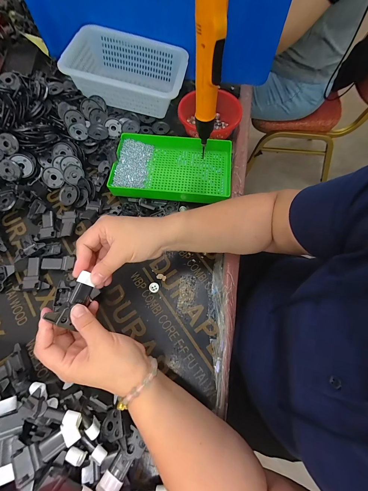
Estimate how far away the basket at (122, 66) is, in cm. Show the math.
Endpoints: (61, 53), (181, 87)
Real size ≈ 30.7 cm
Size in pixels = √((181 - 61)² + (87 - 53)²) = 125 px
Focal length ≈ 220 px
Depth = focal length · real size / size in pixels = 220 · 30.7 / 125 = 54.0 cm
